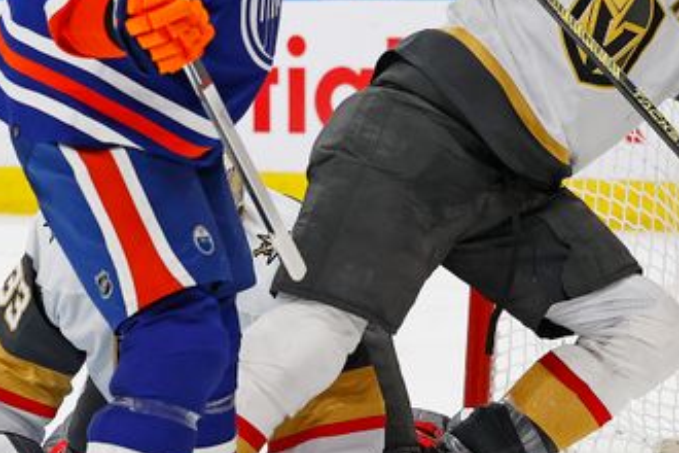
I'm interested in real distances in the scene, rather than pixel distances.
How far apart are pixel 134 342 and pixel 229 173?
665mm

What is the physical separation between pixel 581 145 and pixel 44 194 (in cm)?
128

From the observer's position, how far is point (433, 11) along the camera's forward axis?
15041mm

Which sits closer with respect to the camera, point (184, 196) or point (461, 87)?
point (184, 196)

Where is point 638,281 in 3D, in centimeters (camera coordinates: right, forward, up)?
(41, 665, -8)

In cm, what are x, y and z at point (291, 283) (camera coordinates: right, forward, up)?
(-6, 624, -7)

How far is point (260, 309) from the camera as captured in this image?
21.2ft

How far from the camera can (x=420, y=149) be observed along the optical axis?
6.46 m

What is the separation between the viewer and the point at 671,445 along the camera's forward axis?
7455mm

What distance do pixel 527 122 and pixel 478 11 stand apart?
0.22m

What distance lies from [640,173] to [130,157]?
2.79m

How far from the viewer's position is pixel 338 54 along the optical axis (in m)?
15.1

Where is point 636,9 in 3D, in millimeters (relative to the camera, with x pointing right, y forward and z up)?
(398, 6454, 290)

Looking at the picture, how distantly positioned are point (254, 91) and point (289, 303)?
1.94ft

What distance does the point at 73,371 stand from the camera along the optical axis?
634 centimetres

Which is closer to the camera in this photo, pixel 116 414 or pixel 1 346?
pixel 116 414

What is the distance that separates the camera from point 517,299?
263 inches

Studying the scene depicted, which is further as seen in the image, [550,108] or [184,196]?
[550,108]

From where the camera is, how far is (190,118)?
543 centimetres

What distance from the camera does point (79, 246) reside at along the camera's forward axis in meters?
5.40

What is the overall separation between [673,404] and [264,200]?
7.75 ft
